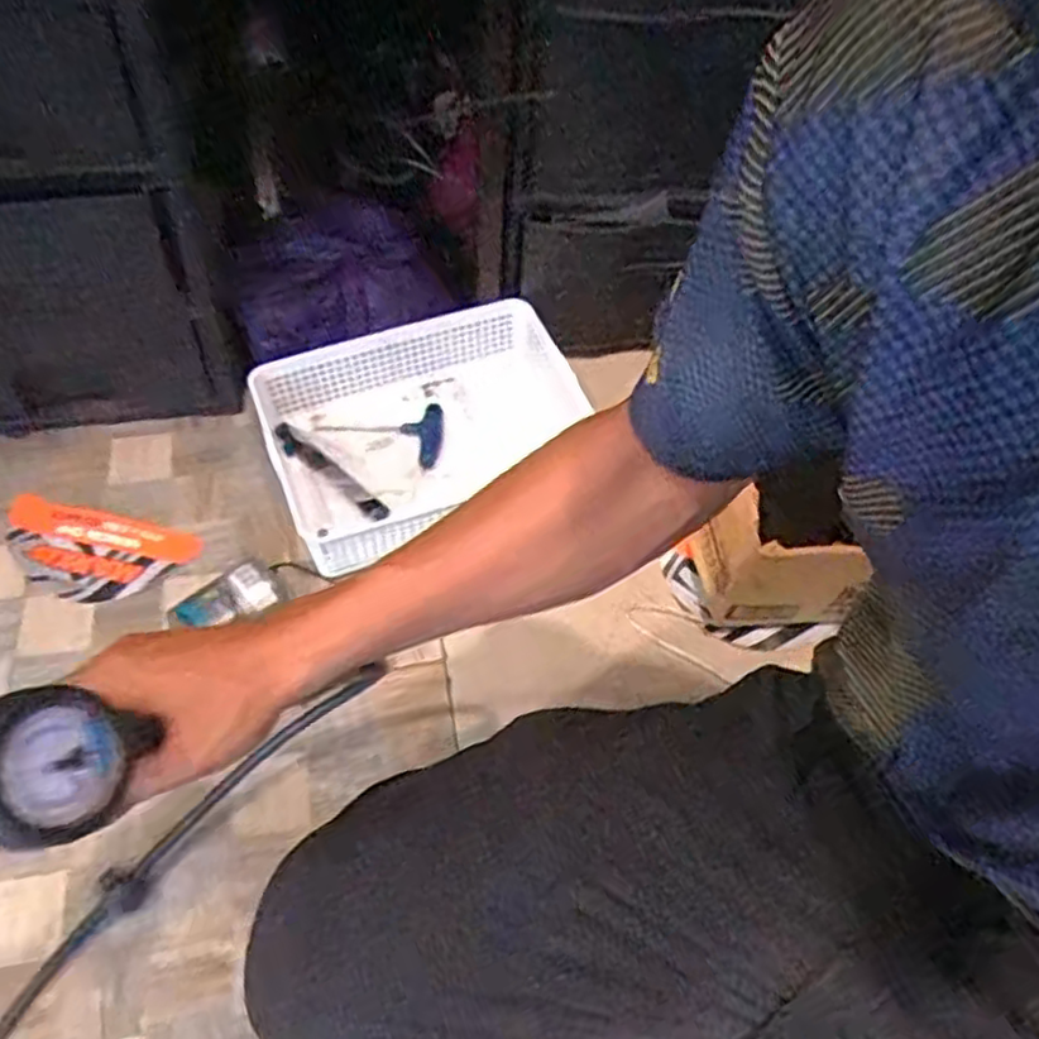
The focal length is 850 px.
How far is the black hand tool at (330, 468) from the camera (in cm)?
90.8
